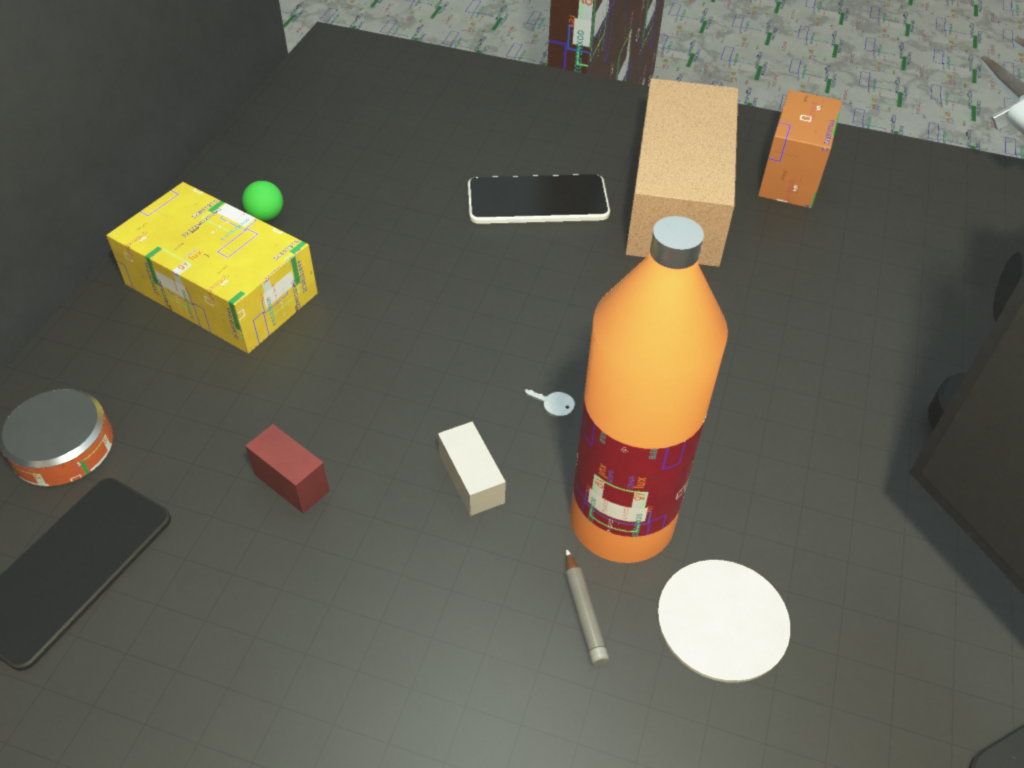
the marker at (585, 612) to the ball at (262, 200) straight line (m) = 0.561
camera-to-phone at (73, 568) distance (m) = 0.758
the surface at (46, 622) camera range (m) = 0.728
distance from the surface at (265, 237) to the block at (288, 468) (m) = 0.262
